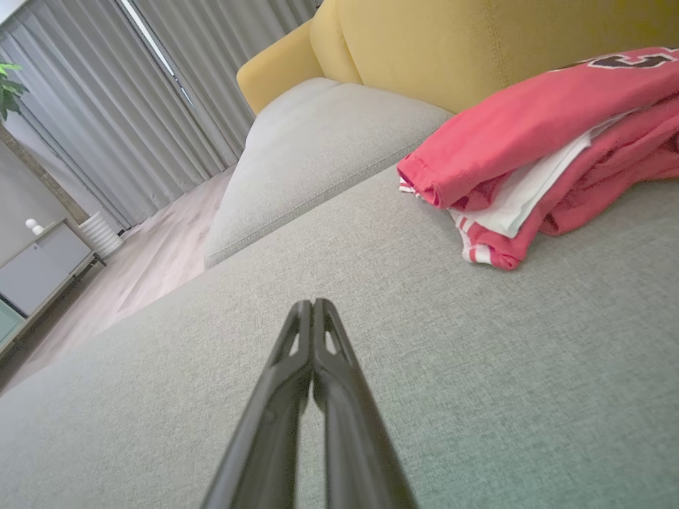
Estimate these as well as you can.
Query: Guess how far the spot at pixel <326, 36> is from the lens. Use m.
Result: The depth is 1.728 metres.
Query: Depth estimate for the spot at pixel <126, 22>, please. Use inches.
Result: The spot at pixel <126, 22> sits about 117.7 inches away.
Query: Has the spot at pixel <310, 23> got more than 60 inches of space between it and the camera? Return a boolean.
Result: true
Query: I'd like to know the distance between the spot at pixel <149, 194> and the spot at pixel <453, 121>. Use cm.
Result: Roughly 402.1 centimetres.
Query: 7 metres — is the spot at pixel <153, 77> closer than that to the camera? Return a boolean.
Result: true
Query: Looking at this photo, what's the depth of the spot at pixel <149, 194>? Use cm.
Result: 366.7 centimetres.
